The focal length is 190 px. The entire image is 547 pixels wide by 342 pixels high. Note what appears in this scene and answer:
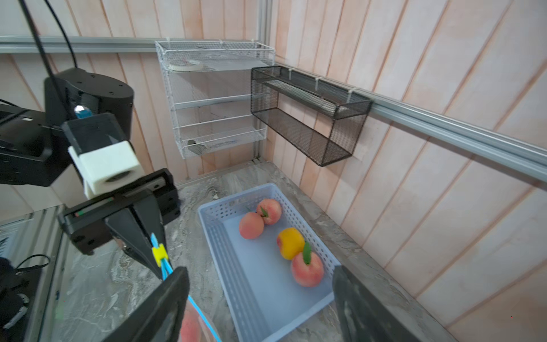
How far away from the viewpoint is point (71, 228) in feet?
0.542

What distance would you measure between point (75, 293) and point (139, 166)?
51.4cm

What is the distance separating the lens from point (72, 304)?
0.421m

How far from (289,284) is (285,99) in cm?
56.1

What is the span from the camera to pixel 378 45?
422 mm

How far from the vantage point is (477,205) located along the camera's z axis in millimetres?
346

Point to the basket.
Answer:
(220, 254)

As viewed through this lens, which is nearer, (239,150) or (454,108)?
(454,108)

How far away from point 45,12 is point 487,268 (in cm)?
103.6

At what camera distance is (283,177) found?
81.6cm

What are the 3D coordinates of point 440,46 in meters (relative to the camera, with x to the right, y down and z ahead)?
(0.315, -0.202, 0.337)

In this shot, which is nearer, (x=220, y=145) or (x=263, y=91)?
(x=263, y=91)

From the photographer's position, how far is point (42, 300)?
418 millimetres

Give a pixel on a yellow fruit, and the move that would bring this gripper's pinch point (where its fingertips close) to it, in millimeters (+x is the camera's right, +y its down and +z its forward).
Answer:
(290, 242), offset (72, 129, 405)

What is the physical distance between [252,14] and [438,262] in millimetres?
842

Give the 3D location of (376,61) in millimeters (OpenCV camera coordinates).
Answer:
(258, -226, 433)

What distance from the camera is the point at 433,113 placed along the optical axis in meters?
0.360

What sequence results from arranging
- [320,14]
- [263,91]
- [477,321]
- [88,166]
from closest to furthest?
[88,166]
[477,321]
[320,14]
[263,91]

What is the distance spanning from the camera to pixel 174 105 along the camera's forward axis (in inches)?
23.63
